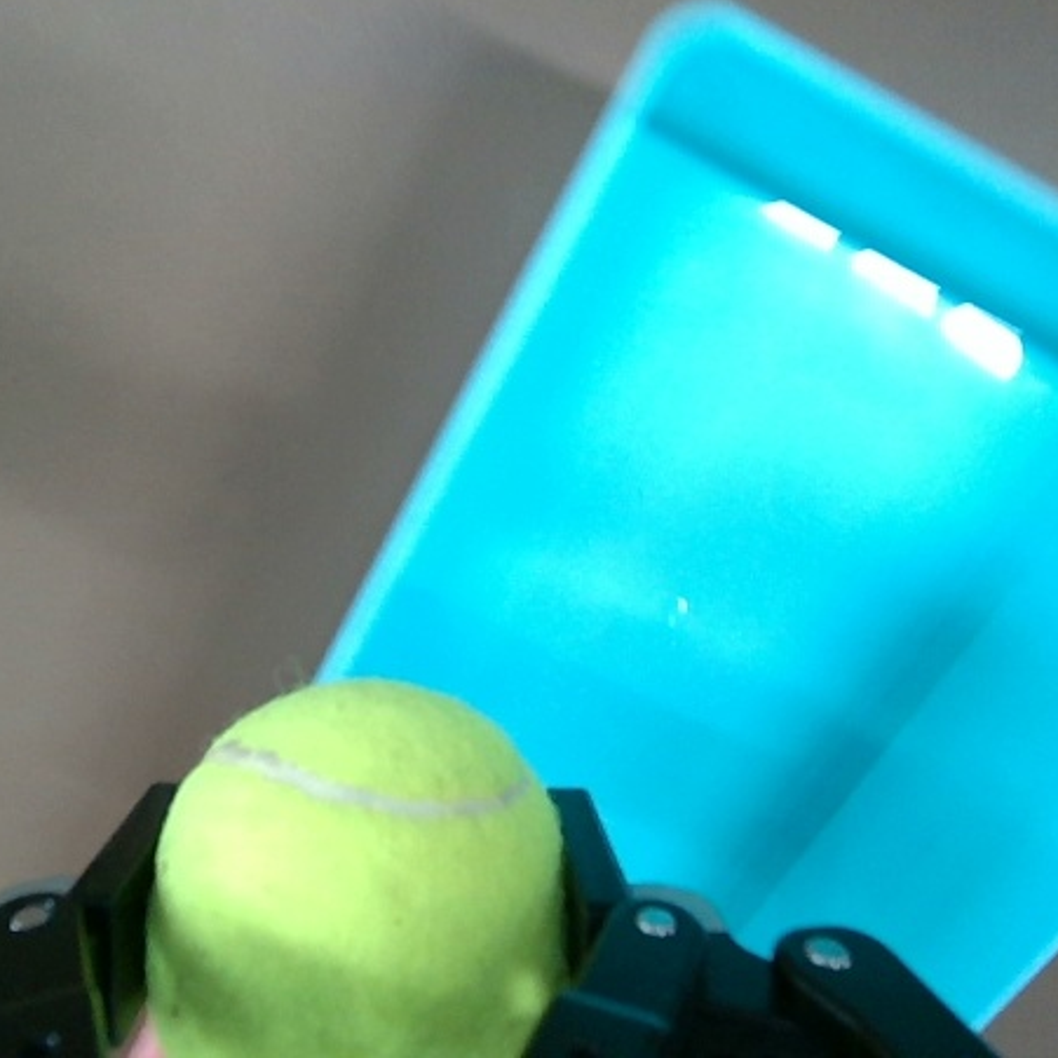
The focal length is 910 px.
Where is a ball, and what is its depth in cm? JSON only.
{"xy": [360, 887], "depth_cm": 11.7}
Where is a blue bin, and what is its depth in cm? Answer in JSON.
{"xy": [787, 529], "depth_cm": 35.1}
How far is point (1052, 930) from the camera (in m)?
0.28
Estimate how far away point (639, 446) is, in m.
0.34
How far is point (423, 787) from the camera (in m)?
0.13
